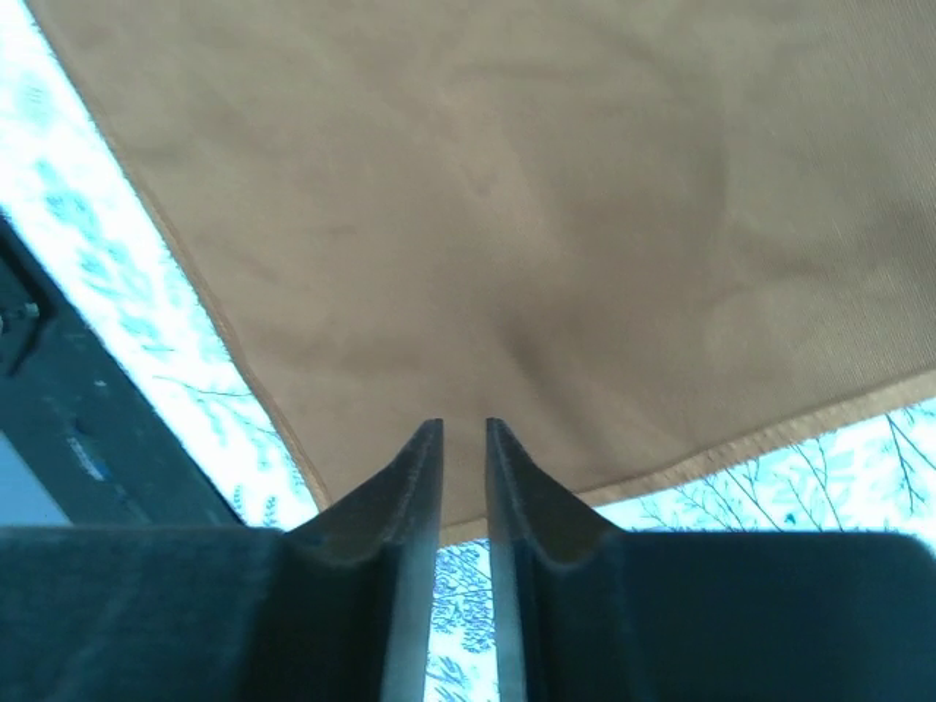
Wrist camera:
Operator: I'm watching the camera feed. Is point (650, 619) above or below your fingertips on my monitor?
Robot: below
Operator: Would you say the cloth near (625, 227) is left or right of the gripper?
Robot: right
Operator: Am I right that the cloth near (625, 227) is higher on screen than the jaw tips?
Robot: yes
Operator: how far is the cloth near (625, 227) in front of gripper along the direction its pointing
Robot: 0.057 m
